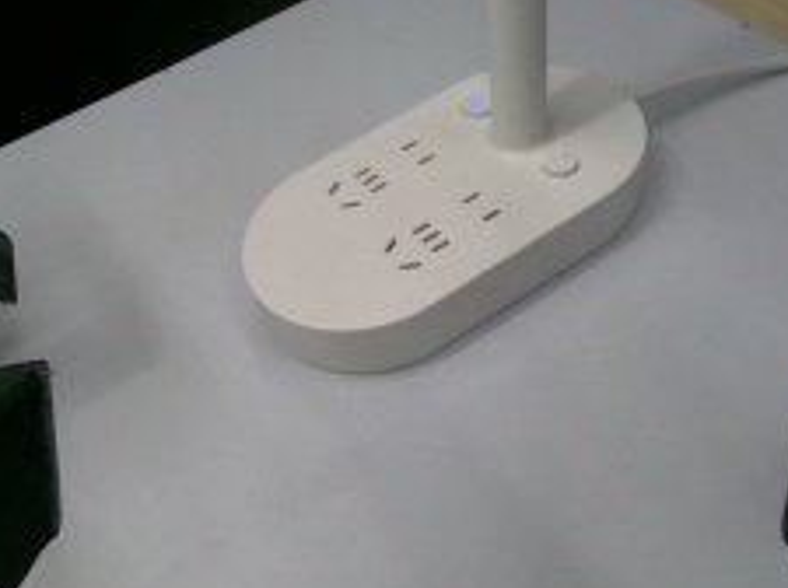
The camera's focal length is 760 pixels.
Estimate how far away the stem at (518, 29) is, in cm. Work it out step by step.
Actual size ≈ 2.0 cm
Edge pixels: (488, 29), (544, 29)
Size in pixels = 544 - 488 = 56 px
Distance = focal length * actual size / size in pixels = 760 * 2.0 / 56 = 27.1 cm
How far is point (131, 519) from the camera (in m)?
0.283
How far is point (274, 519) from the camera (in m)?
0.271
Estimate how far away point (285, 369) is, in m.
0.310
